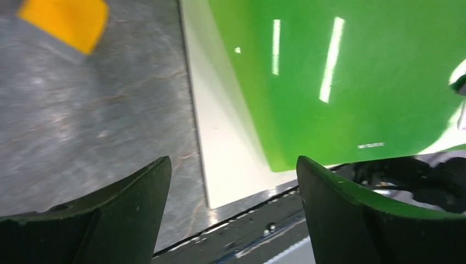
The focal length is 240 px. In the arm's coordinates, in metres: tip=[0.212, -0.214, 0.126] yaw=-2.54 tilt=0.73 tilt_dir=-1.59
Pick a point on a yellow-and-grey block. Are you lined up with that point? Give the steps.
Yellow-and-grey block: at (64, 23)
Where the gripper would land, going straight down: (182, 120)
Offset right in the image: about -0.085 m
Offset up in the image: about 0.086 m
Image right, in the arm's axes = (cos(yaw), sin(yaw)) = (cos(-2.54), sin(-2.54)) = (-0.824, -0.566)
Image up, in the arm's axes = (-sin(yaw), cos(yaw)) = (0.566, -0.824)
Move = offset right * image right + offset up * image up = -0.085 * (-0.824, -0.566) + 0.086 * (0.566, -0.824) = (0.119, -0.023) m
New position = tip + move = (0.212, -0.214) + (0.119, -0.023) = (0.331, -0.237) m
Distance to move = sqrt(0.119^2 + (-0.023)^2) = 0.121 m
Lined up (within 0.02 m)? 0.121 >= 0.02, so no
